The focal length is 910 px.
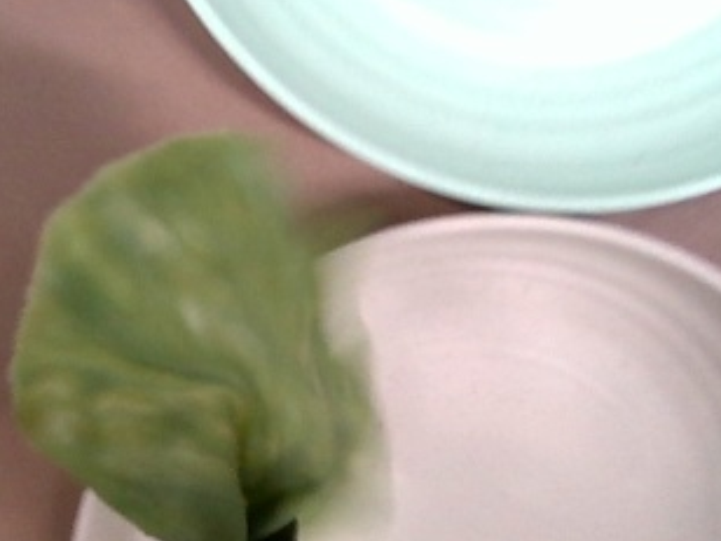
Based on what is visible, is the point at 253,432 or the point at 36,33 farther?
the point at 36,33

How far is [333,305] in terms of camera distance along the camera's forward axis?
21.2cm

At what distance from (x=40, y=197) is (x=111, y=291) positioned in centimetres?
8.1

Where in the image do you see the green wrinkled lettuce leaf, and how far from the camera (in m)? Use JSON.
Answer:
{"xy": [190, 350], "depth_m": 0.140}

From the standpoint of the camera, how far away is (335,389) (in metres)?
0.146

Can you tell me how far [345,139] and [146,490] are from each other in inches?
3.26

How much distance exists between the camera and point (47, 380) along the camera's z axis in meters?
0.143

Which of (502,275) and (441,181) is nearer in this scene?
(441,181)

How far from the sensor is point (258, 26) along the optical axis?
0.184 meters

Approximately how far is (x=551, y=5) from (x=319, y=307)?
0.100 meters

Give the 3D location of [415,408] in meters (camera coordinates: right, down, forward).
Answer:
(0.013, 0.034, 0.229)

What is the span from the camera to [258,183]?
139mm

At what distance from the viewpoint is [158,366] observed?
5.56 inches

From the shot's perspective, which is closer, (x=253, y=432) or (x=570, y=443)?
(x=253, y=432)

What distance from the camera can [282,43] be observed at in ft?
0.615

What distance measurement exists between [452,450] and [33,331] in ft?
0.405

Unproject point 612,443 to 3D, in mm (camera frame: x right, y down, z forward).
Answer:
(65, 45, 240)

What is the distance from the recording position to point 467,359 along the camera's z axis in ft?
0.746
